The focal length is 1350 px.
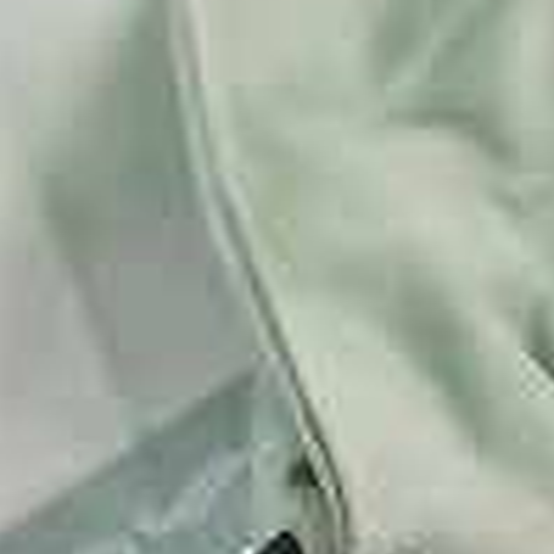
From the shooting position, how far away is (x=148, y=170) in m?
0.271

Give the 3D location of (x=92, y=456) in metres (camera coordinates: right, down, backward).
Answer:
(-0.038, 0.037, -0.278)

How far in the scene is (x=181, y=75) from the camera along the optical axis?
27.1 cm

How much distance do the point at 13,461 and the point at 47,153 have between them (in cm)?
6.1

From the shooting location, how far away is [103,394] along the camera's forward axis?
0.277 meters

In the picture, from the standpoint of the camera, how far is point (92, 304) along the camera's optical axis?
27.1 centimetres

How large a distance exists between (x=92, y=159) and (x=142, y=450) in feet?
0.207

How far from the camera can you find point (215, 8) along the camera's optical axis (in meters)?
0.272

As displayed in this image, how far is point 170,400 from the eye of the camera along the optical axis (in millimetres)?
286

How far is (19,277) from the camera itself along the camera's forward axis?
10.27 inches

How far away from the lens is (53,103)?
257 millimetres

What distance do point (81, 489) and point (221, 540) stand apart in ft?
0.126

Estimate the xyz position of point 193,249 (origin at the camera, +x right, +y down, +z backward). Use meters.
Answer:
(-0.017, -0.006, -0.281)

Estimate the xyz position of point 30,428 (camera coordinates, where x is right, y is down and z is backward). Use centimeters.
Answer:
(-4.9, 3.0, -26.9)

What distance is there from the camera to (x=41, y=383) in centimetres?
26.8

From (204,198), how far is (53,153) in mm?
34
